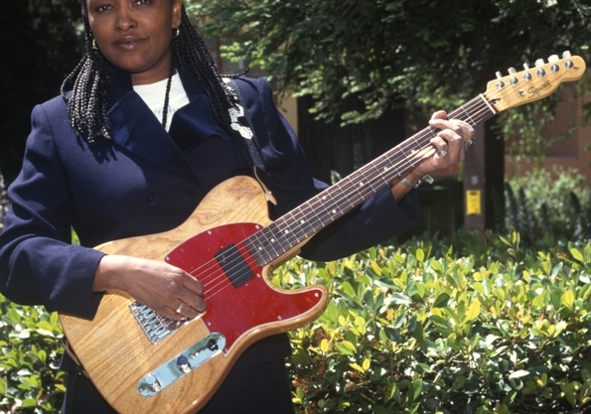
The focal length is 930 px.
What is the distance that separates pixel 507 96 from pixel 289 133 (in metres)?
0.68

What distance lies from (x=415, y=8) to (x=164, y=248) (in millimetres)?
4539

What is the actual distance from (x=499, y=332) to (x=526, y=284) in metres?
0.55

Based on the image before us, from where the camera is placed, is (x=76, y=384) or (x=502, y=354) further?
(x=502, y=354)

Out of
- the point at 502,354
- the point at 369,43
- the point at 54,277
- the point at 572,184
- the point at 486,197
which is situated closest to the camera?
the point at 54,277

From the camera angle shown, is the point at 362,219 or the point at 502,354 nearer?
the point at 362,219

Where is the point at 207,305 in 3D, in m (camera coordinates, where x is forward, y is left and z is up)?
(2.47, 0.23, -0.26)

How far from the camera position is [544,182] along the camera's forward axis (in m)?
22.0

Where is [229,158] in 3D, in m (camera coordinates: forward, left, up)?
(2.60, 0.18, 0.14)

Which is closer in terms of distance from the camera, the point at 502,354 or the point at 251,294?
the point at 251,294

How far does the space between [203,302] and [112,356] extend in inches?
10.9

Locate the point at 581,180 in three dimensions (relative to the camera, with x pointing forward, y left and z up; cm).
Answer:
(2220, -680, 64)

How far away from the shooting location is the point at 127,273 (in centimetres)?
235

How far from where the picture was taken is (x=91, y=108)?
257 centimetres

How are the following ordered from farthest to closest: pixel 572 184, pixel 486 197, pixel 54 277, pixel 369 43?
pixel 572 184
pixel 486 197
pixel 369 43
pixel 54 277

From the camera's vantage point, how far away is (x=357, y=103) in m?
8.72

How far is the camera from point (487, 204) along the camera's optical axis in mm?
9740

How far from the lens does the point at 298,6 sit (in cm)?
668

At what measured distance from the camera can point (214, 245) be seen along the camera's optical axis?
8.20 ft

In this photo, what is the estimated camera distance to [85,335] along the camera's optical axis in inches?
96.8

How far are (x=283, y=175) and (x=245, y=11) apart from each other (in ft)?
14.7

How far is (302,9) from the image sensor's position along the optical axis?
680 cm

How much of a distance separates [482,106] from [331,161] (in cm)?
675
